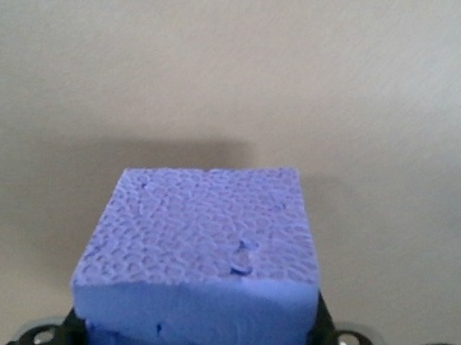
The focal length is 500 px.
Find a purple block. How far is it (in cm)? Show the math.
Location: (198, 261)
Edge pixels: (93, 235), (317, 289)
Apparent size = √((317 − 93)² + (289 − 235)²) = 230 px
Actual size ≈ 5.9 cm
Distance = focal length × actual size ÷ apparent size = 500 × 5.9 ÷ 230 = 12.8 cm
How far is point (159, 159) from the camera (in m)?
0.203
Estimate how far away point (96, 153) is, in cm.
20.3
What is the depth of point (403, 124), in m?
0.200
